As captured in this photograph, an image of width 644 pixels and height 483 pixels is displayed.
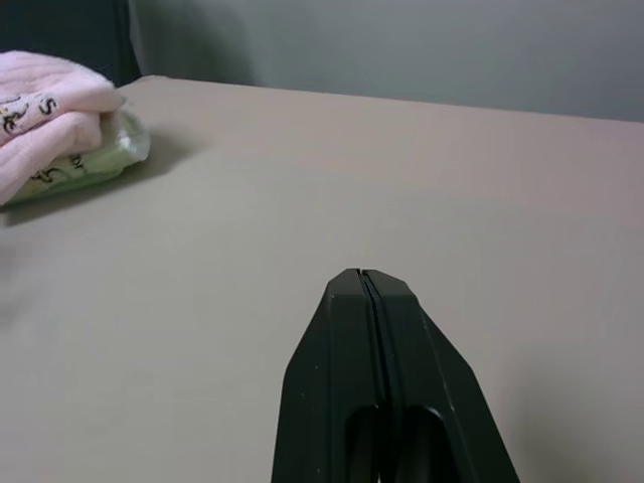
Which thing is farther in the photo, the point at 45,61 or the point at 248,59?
the point at 248,59

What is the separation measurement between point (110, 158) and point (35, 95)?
7.9 cm

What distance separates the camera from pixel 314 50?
0.834 m

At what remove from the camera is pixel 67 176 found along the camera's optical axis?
1.152 ft

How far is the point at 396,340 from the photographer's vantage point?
6.6 cm

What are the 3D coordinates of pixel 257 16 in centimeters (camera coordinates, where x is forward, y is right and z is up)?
(83.6, -12.8, 47.6)

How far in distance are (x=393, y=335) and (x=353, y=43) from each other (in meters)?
0.852

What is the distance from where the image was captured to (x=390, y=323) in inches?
2.73

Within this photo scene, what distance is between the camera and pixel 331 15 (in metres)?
0.795

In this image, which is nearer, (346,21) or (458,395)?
(458,395)

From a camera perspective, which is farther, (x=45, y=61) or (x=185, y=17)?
(x=185, y=17)

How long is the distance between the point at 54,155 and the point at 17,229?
0.227 feet

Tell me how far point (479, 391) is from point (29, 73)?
1.460 ft

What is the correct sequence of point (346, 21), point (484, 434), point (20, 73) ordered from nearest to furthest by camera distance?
point (484, 434) < point (20, 73) < point (346, 21)

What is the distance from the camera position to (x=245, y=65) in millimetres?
906

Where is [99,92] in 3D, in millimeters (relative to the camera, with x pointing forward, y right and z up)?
(347, -192, 131)

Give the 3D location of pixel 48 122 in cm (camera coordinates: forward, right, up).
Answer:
(33.3, -22.8, 10.1)

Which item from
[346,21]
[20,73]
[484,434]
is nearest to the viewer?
[484,434]

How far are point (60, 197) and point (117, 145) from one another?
73mm

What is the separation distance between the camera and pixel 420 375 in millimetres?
61

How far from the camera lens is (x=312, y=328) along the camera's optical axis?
0.240 feet

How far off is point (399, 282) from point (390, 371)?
0.026 meters

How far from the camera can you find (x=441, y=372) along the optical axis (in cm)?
6.3
